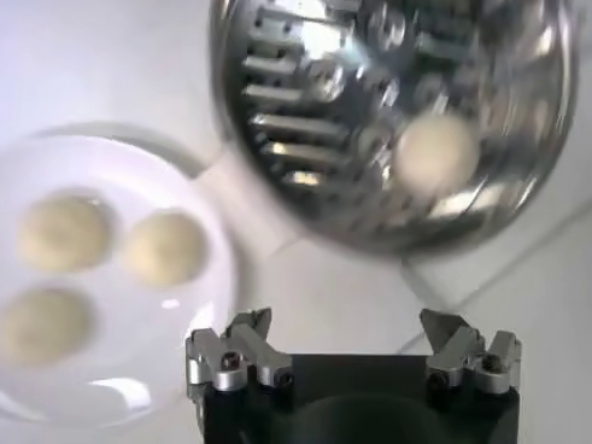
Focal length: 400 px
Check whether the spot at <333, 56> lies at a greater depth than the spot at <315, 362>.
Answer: Yes
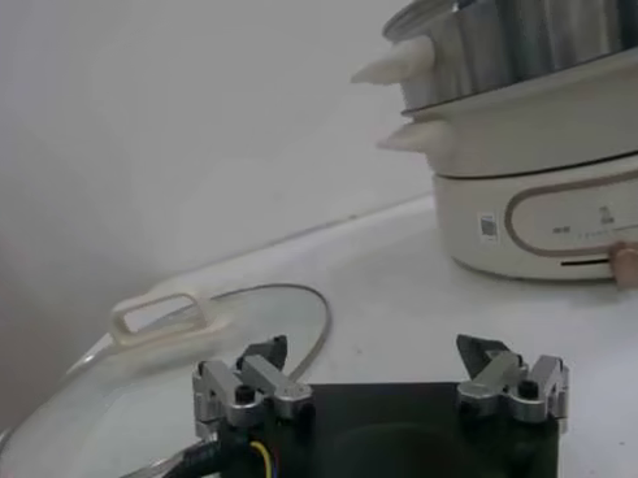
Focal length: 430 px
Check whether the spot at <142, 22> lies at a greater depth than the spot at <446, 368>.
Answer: Yes
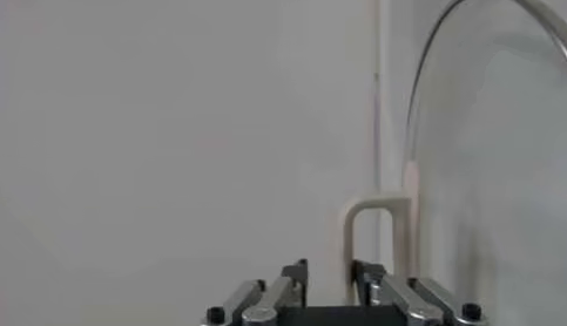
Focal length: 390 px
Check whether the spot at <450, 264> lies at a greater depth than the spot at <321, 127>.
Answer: No
